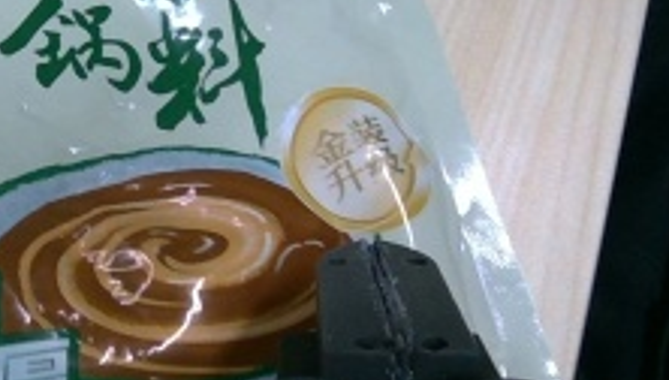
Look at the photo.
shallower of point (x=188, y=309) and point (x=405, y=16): point (x=188, y=309)
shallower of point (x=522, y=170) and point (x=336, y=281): point (x=336, y=281)
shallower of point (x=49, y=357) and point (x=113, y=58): point (x=49, y=357)
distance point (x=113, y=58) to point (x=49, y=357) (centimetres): 5.7
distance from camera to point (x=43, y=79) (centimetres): 10.9
